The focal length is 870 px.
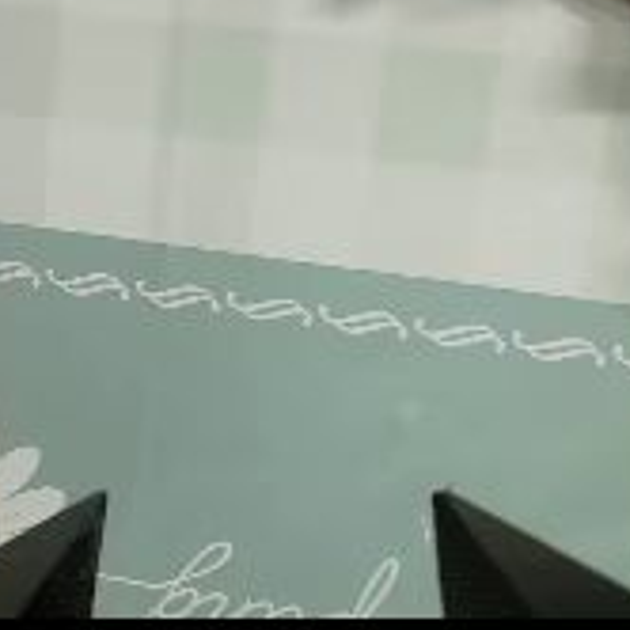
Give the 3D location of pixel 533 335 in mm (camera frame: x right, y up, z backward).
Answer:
(81, -8, -327)

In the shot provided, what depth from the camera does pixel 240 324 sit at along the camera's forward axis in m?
0.334

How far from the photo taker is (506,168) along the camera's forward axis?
12.64 inches

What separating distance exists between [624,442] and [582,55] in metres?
0.141

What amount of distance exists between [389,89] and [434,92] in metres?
0.016

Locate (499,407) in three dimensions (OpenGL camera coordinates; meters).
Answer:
(0.069, -0.035, -0.331)

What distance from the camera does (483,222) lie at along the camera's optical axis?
12.76 inches

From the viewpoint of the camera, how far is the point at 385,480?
33.6 cm

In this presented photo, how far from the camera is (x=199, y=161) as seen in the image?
0.328 m

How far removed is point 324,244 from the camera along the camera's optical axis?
0.329 metres

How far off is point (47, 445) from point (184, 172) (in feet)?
0.402

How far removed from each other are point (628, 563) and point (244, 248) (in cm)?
18.7

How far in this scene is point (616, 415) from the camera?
32.8 centimetres

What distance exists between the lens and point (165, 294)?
334 mm

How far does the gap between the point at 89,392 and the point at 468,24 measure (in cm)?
19.8

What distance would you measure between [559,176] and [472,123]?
3.7cm

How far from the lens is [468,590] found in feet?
0.570

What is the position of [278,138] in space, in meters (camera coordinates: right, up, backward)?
(-0.014, 0.065, -0.325)
